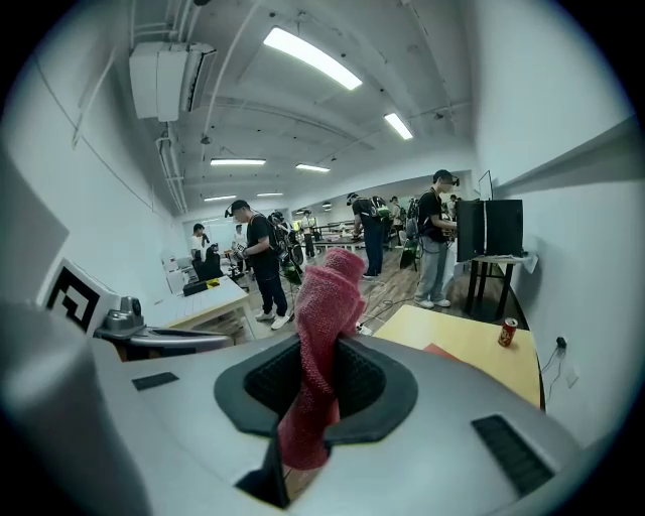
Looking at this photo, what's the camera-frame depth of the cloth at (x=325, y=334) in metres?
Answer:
0.09m.
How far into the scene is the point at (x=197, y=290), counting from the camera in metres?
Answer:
1.27m.
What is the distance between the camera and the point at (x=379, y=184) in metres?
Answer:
4.51m.
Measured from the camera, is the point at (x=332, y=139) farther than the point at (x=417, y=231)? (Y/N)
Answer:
Y.
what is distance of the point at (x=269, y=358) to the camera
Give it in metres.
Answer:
0.07m.
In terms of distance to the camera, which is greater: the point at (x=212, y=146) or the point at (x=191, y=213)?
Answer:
The point at (x=191, y=213).
